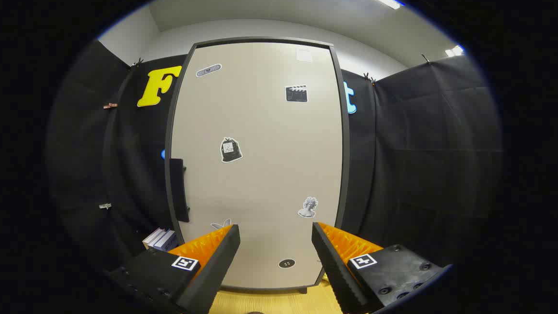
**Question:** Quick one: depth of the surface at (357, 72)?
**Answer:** approx. 1008 mm

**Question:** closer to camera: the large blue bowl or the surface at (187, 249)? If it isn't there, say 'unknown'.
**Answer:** unknown

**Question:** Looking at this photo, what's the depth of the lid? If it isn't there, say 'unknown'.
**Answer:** unknown

